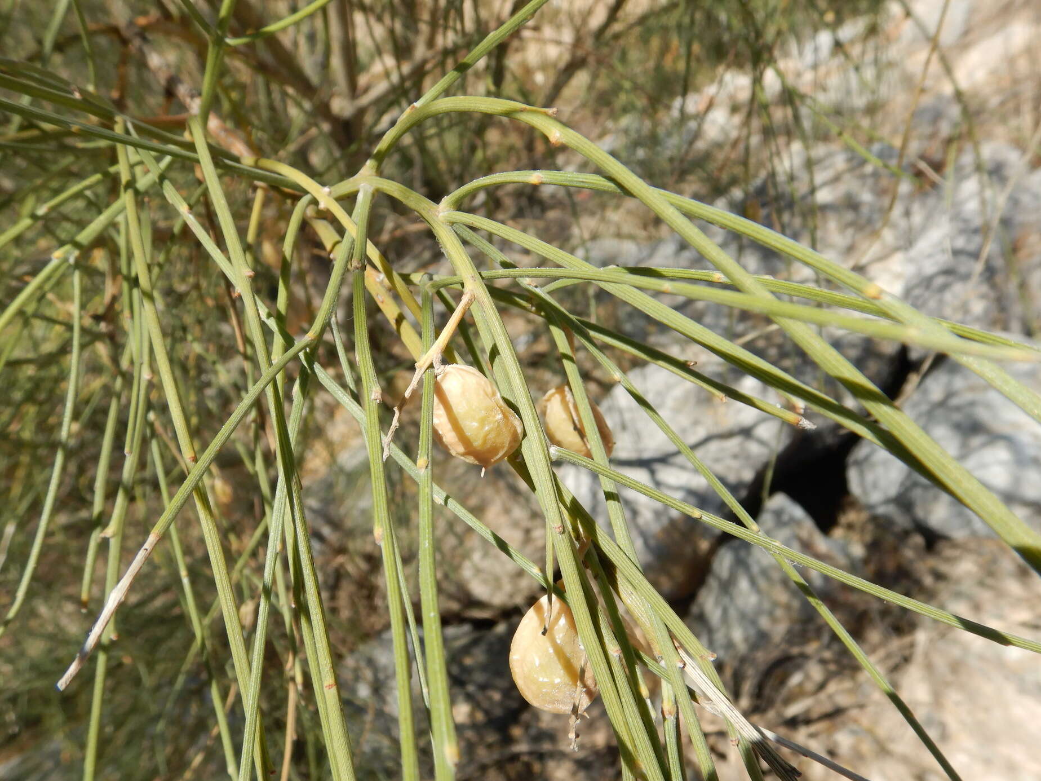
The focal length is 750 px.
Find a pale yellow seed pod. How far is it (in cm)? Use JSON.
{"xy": [552, 660], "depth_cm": 9.0}
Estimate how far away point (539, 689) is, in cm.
9.1
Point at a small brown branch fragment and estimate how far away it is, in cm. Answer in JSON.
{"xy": [108, 611], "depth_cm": 7.8}
